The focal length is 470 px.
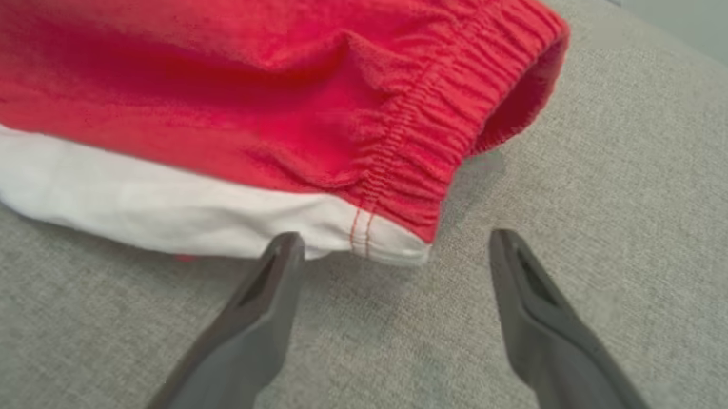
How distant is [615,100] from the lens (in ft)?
0.767

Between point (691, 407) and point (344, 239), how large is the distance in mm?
134

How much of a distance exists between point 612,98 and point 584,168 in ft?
0.195

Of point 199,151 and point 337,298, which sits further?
point 337,298

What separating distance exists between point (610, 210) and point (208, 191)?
158mm

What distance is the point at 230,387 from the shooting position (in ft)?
0.236

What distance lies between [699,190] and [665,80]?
0.084 m

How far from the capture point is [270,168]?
0.403ft

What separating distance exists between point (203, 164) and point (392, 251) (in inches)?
2.20

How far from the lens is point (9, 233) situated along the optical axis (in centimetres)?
14.4

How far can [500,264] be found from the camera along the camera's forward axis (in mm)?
101

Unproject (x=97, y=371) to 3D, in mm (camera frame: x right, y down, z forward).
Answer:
(-73, 46, 130)

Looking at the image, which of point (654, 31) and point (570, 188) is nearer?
point (570, 188)

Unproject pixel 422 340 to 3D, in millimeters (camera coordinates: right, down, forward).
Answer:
(18, 43, 147)

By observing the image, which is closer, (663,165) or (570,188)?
(570,188)

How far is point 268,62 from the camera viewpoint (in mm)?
123

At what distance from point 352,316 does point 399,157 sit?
59mm

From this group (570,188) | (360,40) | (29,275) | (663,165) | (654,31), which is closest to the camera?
(360,40)

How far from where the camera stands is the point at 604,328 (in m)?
0.160

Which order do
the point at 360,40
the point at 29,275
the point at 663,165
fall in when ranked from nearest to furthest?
the point at 360,40
the point at 29,275
the point at 663,165

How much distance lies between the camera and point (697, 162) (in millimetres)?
221

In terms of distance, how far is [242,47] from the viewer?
0.405ft

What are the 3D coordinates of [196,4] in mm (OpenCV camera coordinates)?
(-44, -53, 124)
